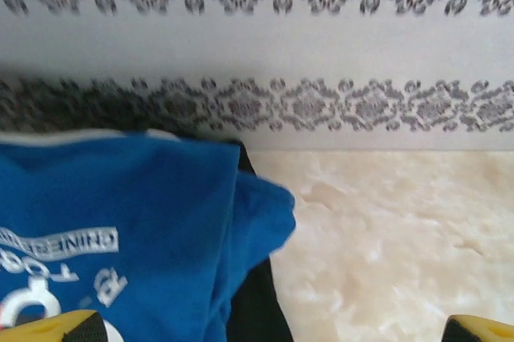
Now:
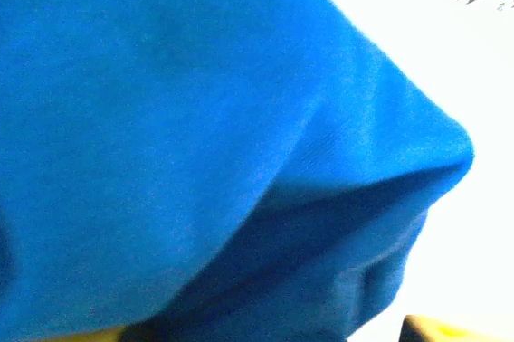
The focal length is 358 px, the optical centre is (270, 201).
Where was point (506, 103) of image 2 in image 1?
[381, 174]
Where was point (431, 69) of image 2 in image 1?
[331, 163]
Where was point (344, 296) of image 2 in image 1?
[238, 278]
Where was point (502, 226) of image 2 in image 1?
[383, 248]
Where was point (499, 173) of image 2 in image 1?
[379, 217]
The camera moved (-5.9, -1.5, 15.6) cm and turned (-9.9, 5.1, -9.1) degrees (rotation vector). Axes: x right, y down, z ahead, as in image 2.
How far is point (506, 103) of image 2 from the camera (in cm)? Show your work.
In image 1: (381, 174)
Lens distortion: small
With the camera's turn undone = (381, 174) rotated by (9.9, -5.1, 9.1) degrees = (357, 128)
Parallax in x = 357 - 506 = -149 px
Pixels from centre = 357 - 270 = 87 px
Depth = (focal length * move right - pixels from centre * move ahead) / parallax = (358 * (-5.9) - 87 * 15.6) / (-149) = (-2112.2 - 1357.2) / (-149) = -3469.4 / (-149) = 23.3 cm
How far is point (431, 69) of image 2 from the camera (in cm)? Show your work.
In image 1: (331, 163)
Lens distortion: small
With the camera's turn undone = (331, 163) rotated by (9.9, -5.1, 9.1) degrees = (310, 108)
Parallax in x = 310 - 431 = -121 px
Pixels from centre = 310 - 270 = 40 px
Depth = (focal length * move right - pixels from centre * move ahead) / parallax = (358 * (-5.9) - 40 * 15.6) / (-121) = (-2112.2 - 624) / (-121) = -2736.2 / (-121) = 22.6 cm
